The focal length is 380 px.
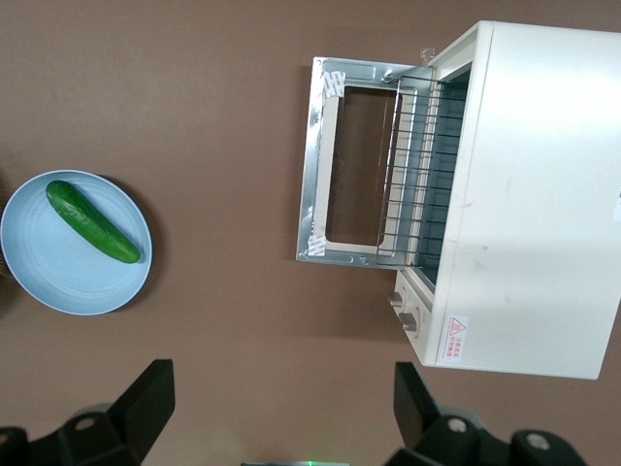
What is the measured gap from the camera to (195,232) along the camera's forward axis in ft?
1.928

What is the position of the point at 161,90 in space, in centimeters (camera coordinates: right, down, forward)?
(-22.3, -20.8, 54.2)

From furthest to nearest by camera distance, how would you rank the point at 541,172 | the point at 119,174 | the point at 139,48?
the point at 119,174 > the point at 139,48 > the point at 541,172

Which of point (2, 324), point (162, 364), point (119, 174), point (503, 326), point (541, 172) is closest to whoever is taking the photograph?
point (162, 364)

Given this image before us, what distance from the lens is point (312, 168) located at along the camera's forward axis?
21.10 inches

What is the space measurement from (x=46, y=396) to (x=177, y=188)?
0.439 meters

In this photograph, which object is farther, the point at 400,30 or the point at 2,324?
the point at 2,324

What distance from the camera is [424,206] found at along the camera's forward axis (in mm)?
536

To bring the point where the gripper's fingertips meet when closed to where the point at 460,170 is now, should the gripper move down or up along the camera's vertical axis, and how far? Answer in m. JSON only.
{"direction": "up", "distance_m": 0.116}

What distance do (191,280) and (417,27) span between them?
0.514m

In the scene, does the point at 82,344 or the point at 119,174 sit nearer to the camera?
the point at 119,174

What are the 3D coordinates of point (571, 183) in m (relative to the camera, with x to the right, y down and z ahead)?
(0.257, -0.051, 0.370)

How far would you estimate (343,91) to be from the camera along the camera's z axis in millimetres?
513

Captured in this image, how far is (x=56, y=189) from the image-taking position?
53.6 centimetres

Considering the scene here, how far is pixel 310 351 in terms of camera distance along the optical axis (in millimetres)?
636

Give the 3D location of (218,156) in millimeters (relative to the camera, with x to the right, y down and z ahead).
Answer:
(-145, -116, 564)

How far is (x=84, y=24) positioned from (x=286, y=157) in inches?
13.24

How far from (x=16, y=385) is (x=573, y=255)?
2.801ft

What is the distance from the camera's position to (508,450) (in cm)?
9.2

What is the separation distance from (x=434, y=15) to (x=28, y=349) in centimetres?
83.2

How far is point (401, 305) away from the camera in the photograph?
1.711 ft

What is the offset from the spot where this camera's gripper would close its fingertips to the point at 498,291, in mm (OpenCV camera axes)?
(204, 9, 240)

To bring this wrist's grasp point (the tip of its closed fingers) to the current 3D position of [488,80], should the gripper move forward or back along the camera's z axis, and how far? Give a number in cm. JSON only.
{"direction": "forward", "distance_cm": 19.5}

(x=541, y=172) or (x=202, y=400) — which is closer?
(x=541, y=172)

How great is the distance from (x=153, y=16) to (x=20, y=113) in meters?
0.242

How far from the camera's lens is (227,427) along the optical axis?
26.12 inches

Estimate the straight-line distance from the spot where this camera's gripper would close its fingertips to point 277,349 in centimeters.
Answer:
50.2
